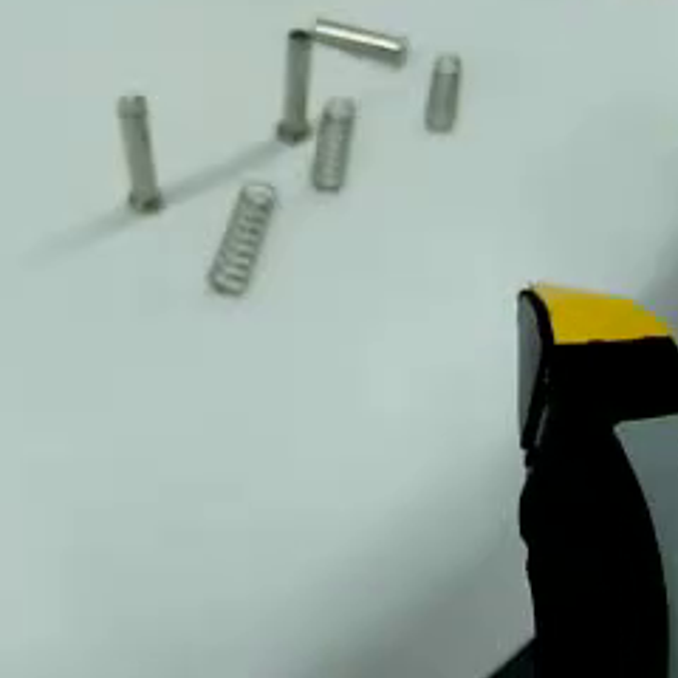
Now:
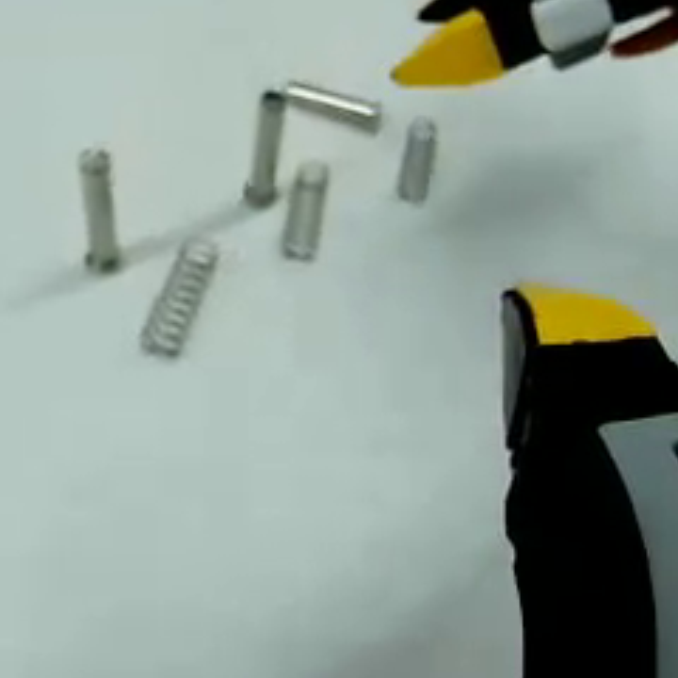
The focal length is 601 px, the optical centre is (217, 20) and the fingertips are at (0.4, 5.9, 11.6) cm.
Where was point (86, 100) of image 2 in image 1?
[119, 48]
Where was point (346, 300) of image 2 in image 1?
[375, 233]
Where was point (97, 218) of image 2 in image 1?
[137, 161]
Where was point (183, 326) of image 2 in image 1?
[248, 261]
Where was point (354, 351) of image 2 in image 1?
[385, 281]
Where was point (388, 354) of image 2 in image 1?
[417, 283]
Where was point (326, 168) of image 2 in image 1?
[353, 102]
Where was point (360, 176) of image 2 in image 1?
[387, 108]
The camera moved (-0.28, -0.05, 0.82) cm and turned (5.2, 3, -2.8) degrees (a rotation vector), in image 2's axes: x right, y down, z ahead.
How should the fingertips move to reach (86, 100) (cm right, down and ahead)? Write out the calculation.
Same point in image 1: (119, 48)
Lens distortion: small
Without the rotation = (119, 48) rotated by (-5.2, -3, 2.8) degrees = (83, 98)
Parallax in x = 83 - 86 = -3 px, too small to triangulate
Depth by eye ~ 33.9 cm
Right of the camera ~ -7.6 cm
Down from the camera ~ 4.6 cm
Offset = (right, down, depth) - fingertips = (-7.6, 4.6, 33.9) - (0.4, 5.9, 11.6) = (-8.0, -1.3, 22.3) cm
Between the fingers? no
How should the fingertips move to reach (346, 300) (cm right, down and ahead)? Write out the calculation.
Same point in image 1: (375, 233)
Lens distortion: too large to triangulate
Depth by eye ~ 22.3 cm
Right of the camera ~ 5.2 cm
Down from the camera ~ 11.5 cm
Offset = (right, down, depth) - fingertips = (5.2, 11.5, 22.3) - (0.4, 5.9, 11.6) = (4.8, 5.6, 10.7) cm
Between the fingers? no
